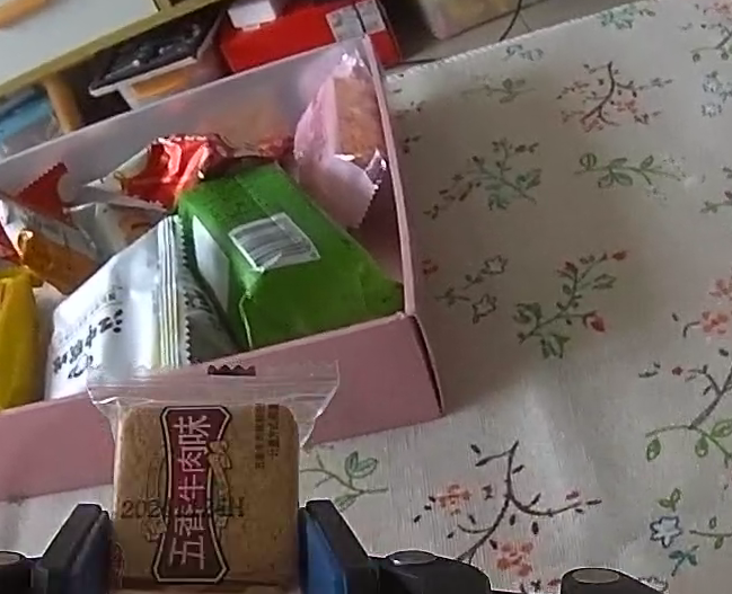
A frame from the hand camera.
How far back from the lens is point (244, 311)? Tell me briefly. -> The range from the camera to point (244, 311) is 26.0 cm.
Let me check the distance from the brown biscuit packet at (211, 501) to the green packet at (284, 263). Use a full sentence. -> The distance from the brown biscuit packet at (211, 501) to the green packet at (284, 263) is 14.5 cm.
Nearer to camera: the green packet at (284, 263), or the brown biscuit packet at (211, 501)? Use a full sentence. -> Out of the green packet at (284, 263) and the brown biscuit packet at (211, 501), closest to the camera is the brown biscuit packet.
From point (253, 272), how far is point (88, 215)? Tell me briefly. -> Between point (253, 272) and point (88, 215), the distance is 12.1 cm.
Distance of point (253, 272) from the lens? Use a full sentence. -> The estimated depth of point (253, 272) from the camera is 26.3 cm.
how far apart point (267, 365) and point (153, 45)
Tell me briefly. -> The estimated distance from point (153, 45) to point (267, 365) is 98.9 cm.
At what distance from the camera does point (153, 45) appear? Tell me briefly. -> Along the camera's viewing axis, point (153, 45) is 112.0 cm out.
